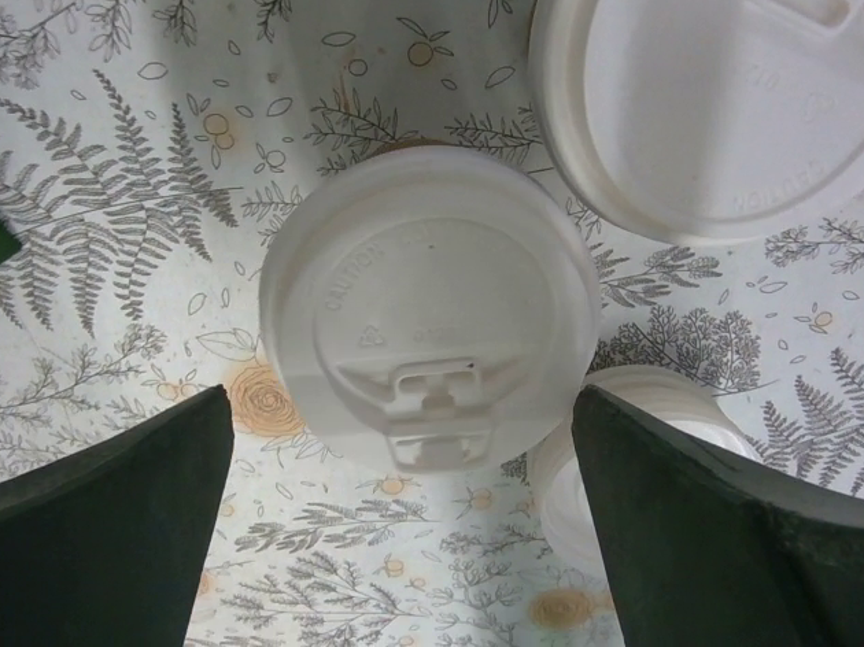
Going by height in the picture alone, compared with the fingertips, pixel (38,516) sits lower.
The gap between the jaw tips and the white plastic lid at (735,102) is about 10 cm.
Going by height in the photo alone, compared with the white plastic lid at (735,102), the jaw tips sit lower.
